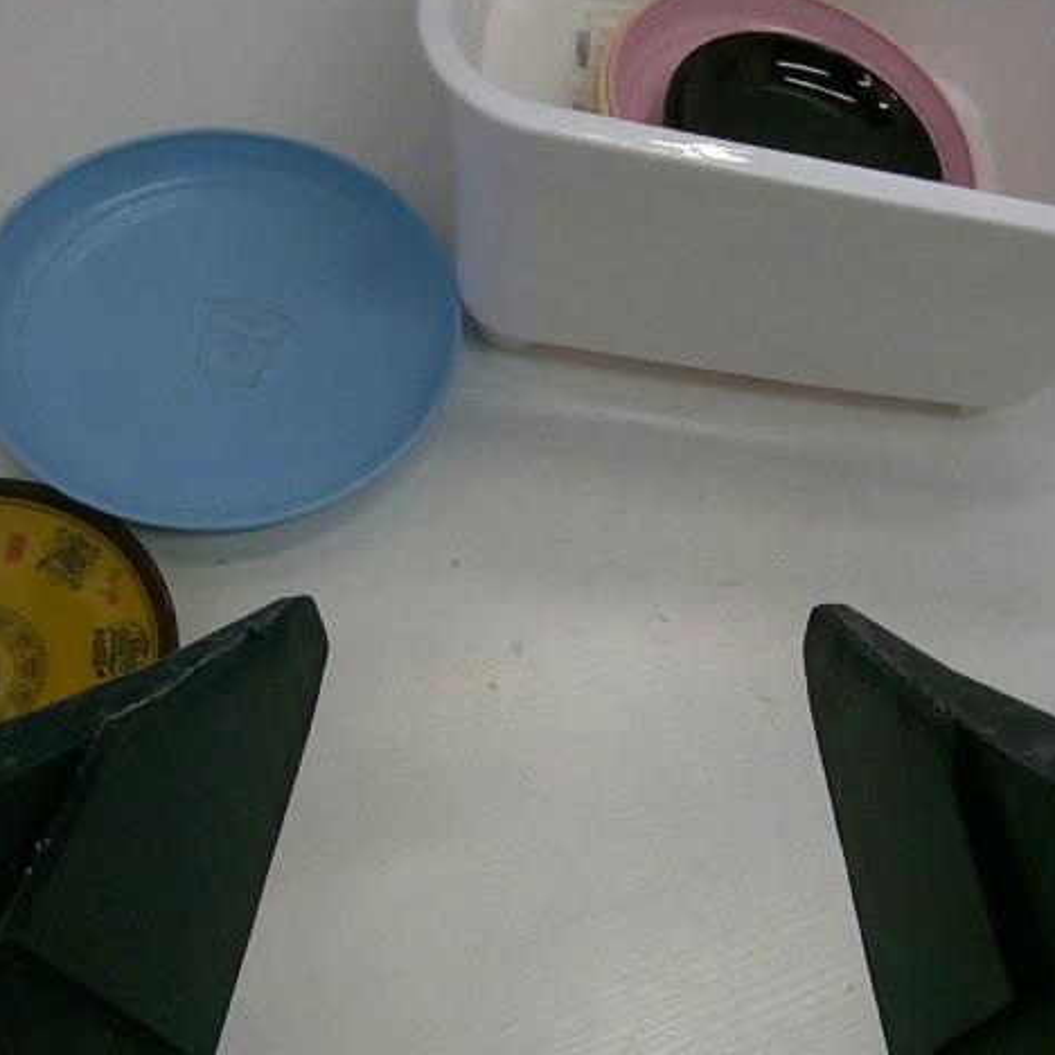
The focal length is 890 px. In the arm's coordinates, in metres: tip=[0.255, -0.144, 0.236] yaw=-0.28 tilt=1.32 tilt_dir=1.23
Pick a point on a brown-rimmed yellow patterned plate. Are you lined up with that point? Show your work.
Brown-rimmed yellow patterned plate: pixel (1, 616)
Spot straight below the gripper: (445, 794)
Gap right in the picture: about -0.174 m
Gap up in the picture: about 0.058 m
Picture right, in the arm's axes = (cos(yaw), sin(yaw)) = (cos(-0.28), sin(-0.28)) = (0.961, -0.276)
Picture up, in the arm's axes = (-sin(yaw), cos(yaw)) = (0.276, 0.961)
Move = gap right * picture right + gap up * picture up = -0.174 * (0.961, -0.276) + 0.058 * (0.276, 0.961) = (-0.151, 0.104) m
New position = tip + move = (0.255, -0.144) + (-0.151, 0.104) = (0.104, -0.040) m
Distance to move = sqrt((-0.151)^2 + 0.104^2) = 0.183 m
Lined up (within 0.02 m)? 0.183 >= 0.02, so no
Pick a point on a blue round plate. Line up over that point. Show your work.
Blue round plate: pixel (204, 323)
Spot straight below the gripper: (445, 794)
Gap right in the picture: about -0.123 m
Gap up in the picture: about 0.197 m
Picture right, in the arm's axes = (cos(yaw), sin(yaw)) = (cos(-0.28), sin(-0.28)) = (0.961, -0.276)
Picture up, in the arm's axes = (-sin(yaw), cos(yaw)) = (0.276, 0.961)
Move = gap right * picture right + gap up * picture up = -0.123 * (0.961, -0.276) + 0.197 * (0.276, 0.961) = (-0.064, 0.223) m
New position = tip + move = (0.255, -0.144) + (-0.064, 0.223) = (0.191, 0.079) m
Distance to move = sqrt((-0.064)^2 + 0.223^2) = 0.232 m
Lined up before moving (within 0.02 m)? 0.232 >= 0.02, so no
